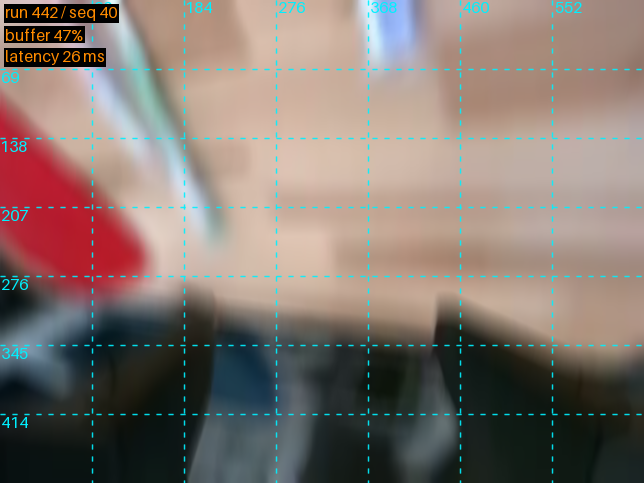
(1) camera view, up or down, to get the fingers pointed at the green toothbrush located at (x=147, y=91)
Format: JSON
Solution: {"value": "up"}
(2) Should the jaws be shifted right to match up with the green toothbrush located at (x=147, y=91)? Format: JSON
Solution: {"value": false}
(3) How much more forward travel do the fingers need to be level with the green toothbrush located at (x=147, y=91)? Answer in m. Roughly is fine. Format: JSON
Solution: {"value_m": 0.15}
